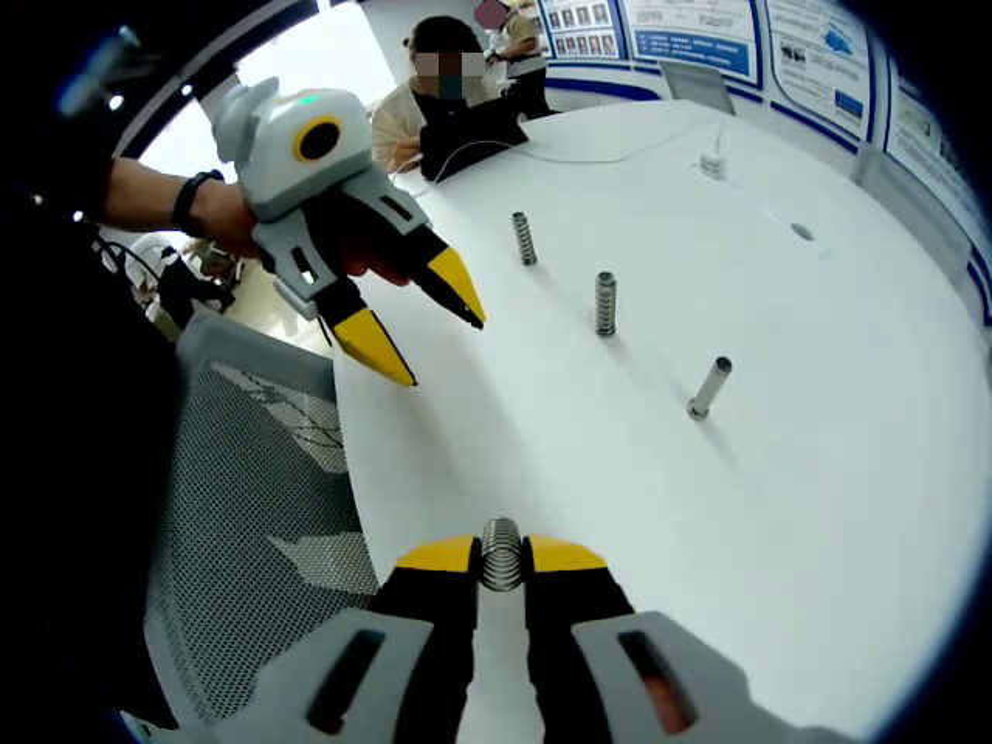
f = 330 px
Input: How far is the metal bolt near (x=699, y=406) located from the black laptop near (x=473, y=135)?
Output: 595 mm
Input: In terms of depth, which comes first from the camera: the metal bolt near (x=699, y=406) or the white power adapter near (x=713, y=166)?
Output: the metal bolt
